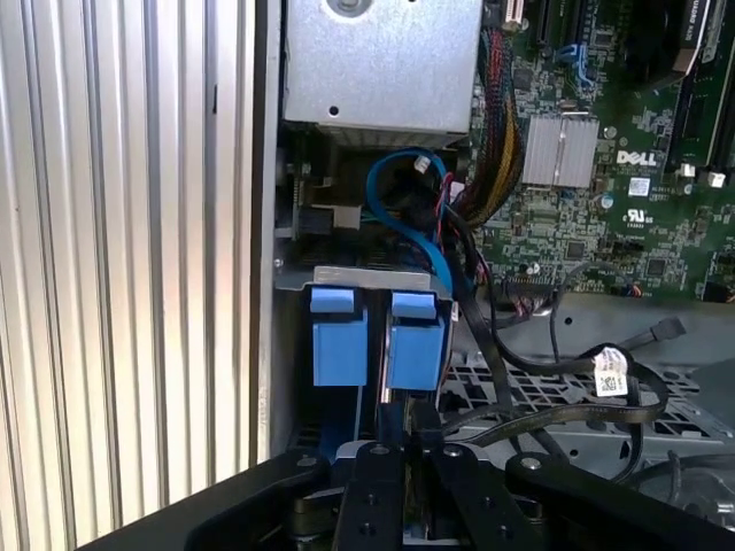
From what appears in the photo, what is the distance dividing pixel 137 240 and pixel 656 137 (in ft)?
1.187

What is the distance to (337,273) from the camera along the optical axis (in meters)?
0.171

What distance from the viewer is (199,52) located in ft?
0.995

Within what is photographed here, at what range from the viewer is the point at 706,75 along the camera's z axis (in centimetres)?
26.5

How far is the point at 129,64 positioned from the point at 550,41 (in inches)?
10.84

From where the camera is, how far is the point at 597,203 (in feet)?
0.973

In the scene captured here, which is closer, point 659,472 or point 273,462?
point 273,462

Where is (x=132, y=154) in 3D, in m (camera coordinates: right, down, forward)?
(-0.166, -0.089, 0.316)

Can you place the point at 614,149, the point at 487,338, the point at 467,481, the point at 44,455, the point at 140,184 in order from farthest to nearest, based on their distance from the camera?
the point at 44,455 → the point at 140,184 → the point at 614,149 → the point at 487,338 → the point at 467,481

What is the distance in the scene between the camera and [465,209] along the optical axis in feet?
0.779

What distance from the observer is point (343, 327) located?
0.578 feet

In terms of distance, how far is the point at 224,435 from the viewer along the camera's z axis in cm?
36.3

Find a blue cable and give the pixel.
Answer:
(412,234)

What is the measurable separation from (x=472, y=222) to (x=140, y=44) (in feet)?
0.827

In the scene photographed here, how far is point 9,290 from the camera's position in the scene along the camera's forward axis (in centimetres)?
33.7

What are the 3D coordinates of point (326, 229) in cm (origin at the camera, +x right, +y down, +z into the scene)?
(-1.7, -2.1, 18.4)

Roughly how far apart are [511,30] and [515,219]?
11.5 centimetres
